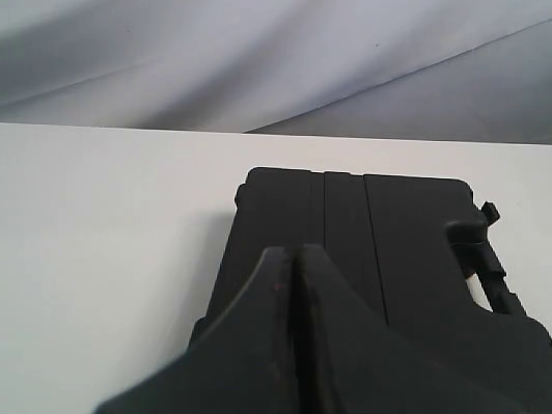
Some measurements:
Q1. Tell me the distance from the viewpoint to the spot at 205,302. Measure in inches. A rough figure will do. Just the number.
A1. 16

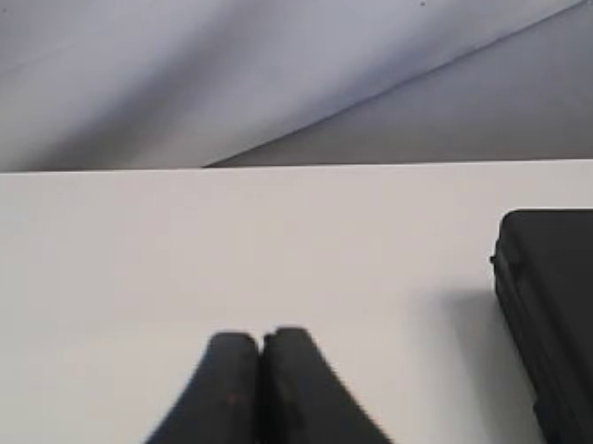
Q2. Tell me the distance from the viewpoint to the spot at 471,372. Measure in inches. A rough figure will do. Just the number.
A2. 18

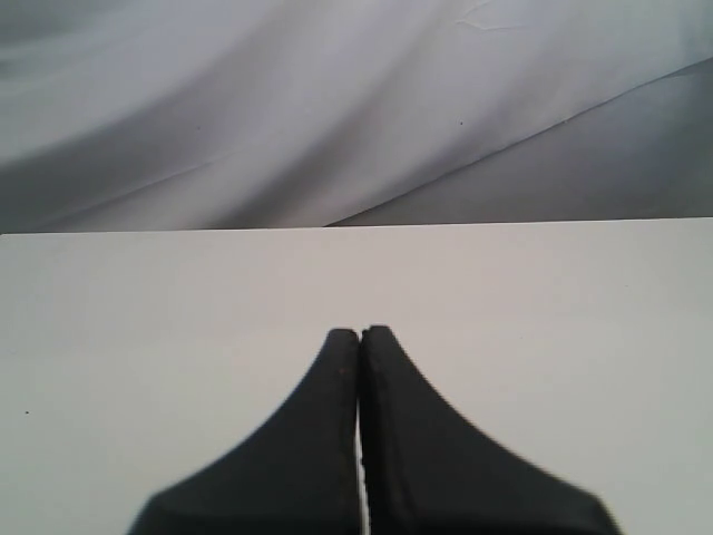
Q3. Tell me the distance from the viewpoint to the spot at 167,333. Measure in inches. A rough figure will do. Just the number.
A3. 20

